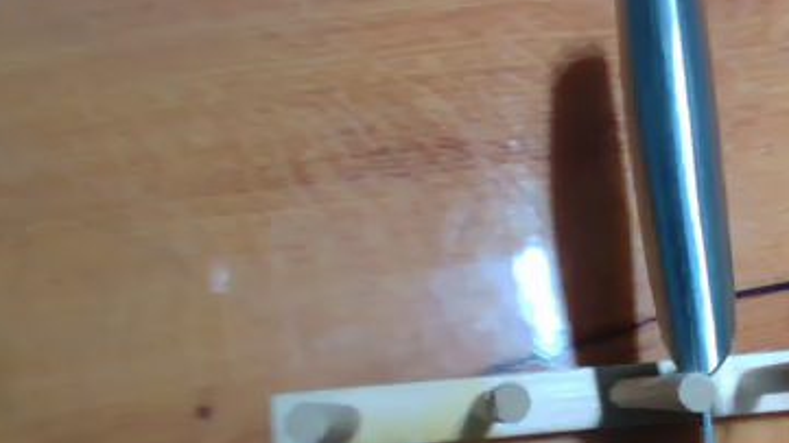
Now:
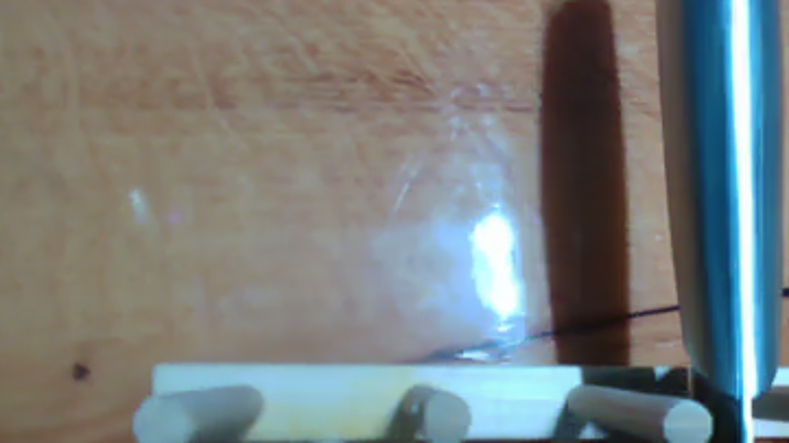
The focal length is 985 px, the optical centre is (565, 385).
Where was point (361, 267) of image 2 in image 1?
[424, 302]
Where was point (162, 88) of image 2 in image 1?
[250, 173]
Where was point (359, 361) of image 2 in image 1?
[430, 380]
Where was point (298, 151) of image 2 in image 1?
[364, 212]
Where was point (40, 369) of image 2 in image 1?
[175, 413]
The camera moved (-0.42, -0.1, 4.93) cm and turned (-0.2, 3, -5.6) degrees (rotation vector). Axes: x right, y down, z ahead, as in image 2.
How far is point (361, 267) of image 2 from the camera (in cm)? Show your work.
Same point in image 1: (424, 302)
Lens distortion: small
Without the rotation = (424, 302) rotated by (0.2, -3, 5.6) degrees = (380, 282)
Shift in x = 380 − 361 = 19 px
Pixels from centre = 380 − 565 = -185 px
Depth = (focal length × move right − pixels from centre × move ahead) ÷ shift = (985 × (-0.42) − (-185) × 4.93) ÷ 19 = (-413.7 − (-912.05)) ÷ 19 = 498.35 ÷ 19 = 26.2 cm
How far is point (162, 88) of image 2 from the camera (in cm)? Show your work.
Same point in image 1: (250, 173)
Lens distortion: small
Without the rotation = (250, 173) rotated by (0.2, -3, 5.6) degrees = (215, 133)
Shift in x = 215 − 162 = 53 px
Pixels from centre = 215 − 565 = -350 px
Depth = (focal length × move right − pixels from centre × move ahead) ÷ shift = (985 × (-0.42) − (-350) × 4.93) ÷ 53 = (-413.7 − (-1725.5)) ÷ 53 = 1311.8 ÷ 53 = 24.8 cm
